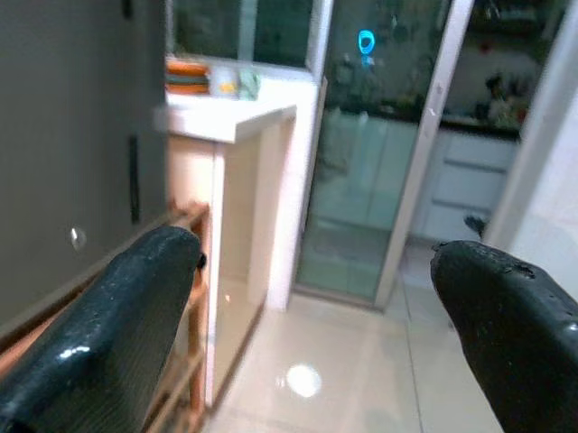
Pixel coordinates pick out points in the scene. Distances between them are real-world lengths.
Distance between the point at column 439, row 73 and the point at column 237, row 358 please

1.065 m.

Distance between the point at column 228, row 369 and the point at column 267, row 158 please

0.595 m.

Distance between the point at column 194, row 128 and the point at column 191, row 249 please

0.580 m.

